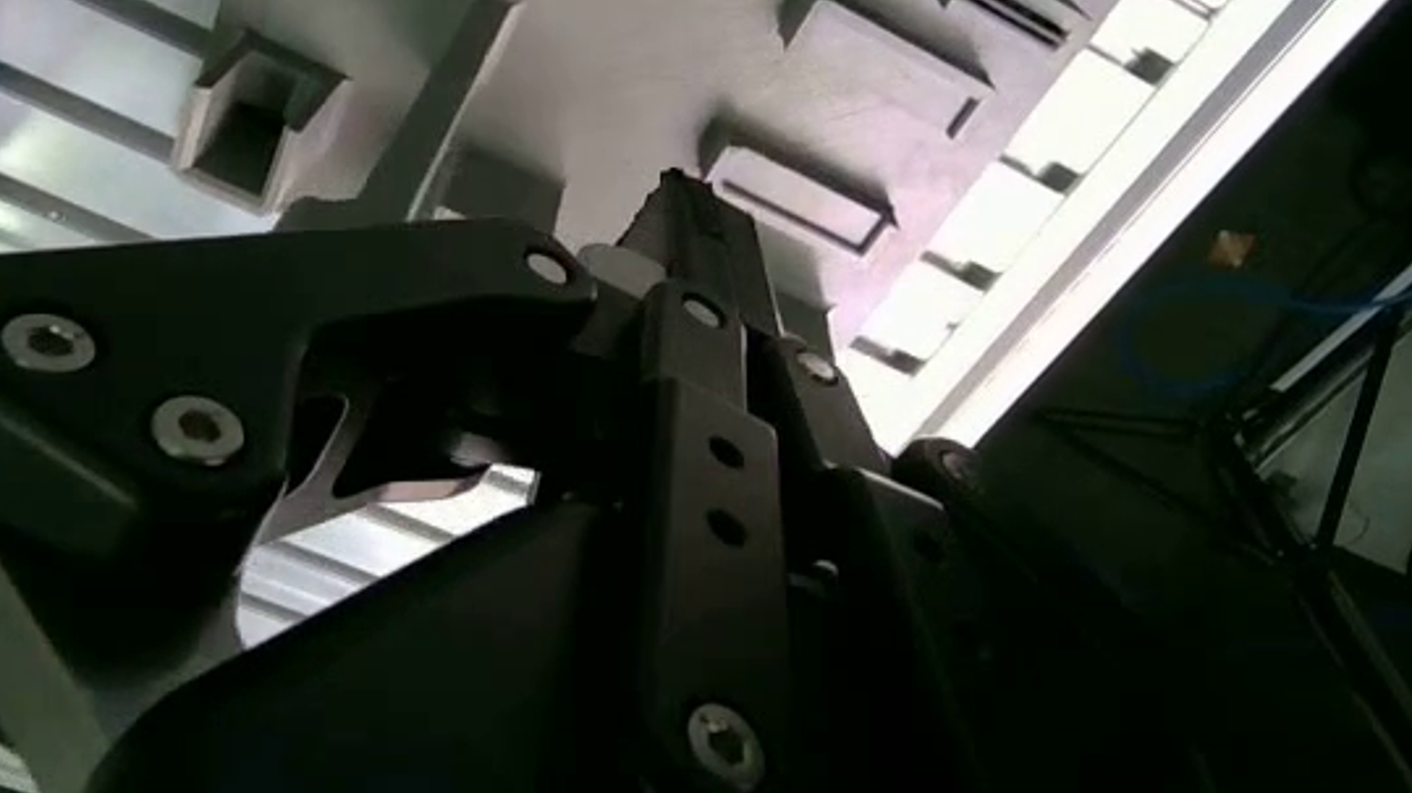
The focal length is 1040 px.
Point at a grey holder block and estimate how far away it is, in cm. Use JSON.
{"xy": [260, 119], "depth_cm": 29.4}
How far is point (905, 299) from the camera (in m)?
0.34
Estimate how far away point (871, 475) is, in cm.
10.6
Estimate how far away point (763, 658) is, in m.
0.07
